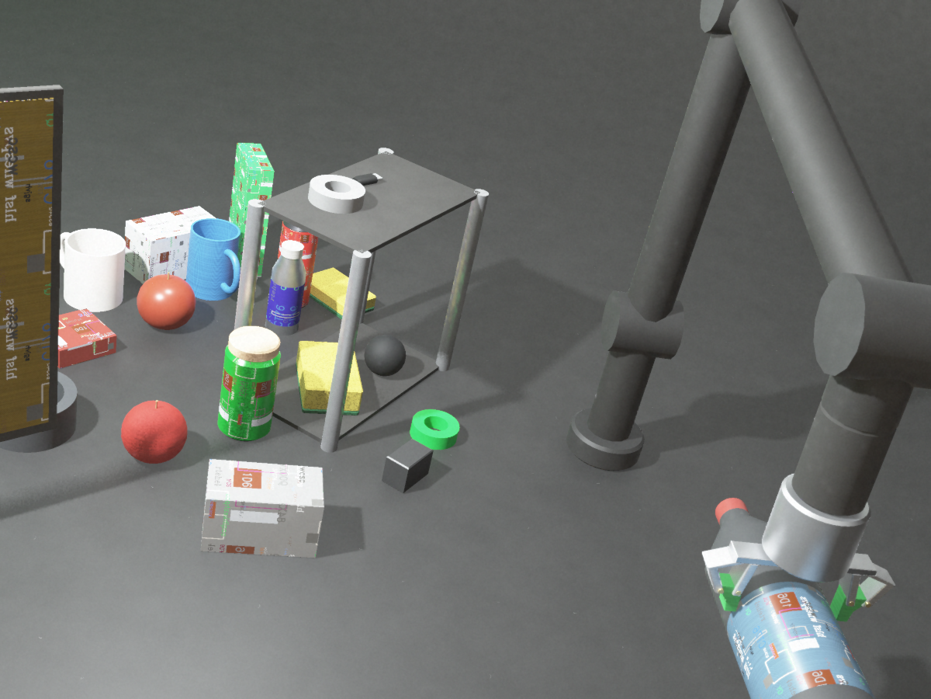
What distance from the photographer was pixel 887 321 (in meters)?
0.813

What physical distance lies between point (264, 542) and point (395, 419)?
32.2cm

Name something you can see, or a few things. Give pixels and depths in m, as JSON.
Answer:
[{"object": "mug", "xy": [213, 259], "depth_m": 1.647}, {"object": "ball", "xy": [385, 355], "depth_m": 1.558}]

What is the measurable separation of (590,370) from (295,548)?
62.2 cm

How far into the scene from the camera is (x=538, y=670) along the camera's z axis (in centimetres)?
120.0

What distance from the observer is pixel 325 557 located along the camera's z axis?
1.279 meters

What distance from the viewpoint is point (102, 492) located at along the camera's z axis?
1295 mm

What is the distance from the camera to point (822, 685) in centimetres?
86.2

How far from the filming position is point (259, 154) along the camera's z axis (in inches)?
67.44

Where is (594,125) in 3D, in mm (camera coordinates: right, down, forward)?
(294, -509, 2649)

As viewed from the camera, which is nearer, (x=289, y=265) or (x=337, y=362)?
(x=337, y=362)

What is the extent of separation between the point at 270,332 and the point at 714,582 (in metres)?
0.661

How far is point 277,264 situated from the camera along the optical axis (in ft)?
5.248

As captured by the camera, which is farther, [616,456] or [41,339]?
[616,456]

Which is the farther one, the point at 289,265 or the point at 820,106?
the point at 289,265

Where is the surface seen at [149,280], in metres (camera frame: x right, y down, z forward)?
(-0.426, -0.093, 1.570)

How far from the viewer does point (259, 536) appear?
1247 millimetres

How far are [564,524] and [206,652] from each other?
1.544ft
